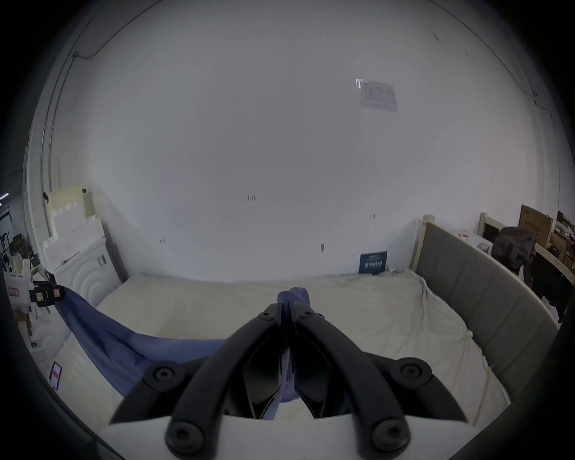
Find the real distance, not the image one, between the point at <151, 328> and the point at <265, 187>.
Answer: 88.0 centimeters
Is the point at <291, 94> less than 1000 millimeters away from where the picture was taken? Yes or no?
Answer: yes
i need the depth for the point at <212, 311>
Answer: 70.0 centimeters
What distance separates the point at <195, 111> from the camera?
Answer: 64.7 centimeters
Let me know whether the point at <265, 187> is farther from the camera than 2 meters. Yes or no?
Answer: no
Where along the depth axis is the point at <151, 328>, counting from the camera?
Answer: 53.6 centimeters
